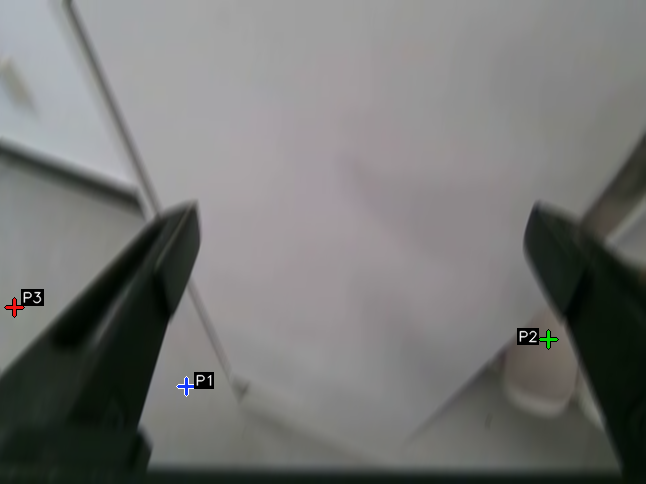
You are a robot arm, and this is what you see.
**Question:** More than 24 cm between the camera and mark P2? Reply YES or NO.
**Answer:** YES

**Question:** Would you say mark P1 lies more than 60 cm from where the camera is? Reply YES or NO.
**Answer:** YES

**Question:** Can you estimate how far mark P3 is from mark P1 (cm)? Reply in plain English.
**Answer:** It comes to 38.2 cm.

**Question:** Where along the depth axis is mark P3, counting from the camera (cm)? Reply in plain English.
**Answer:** It's roughly 84.4 cm from the lens.

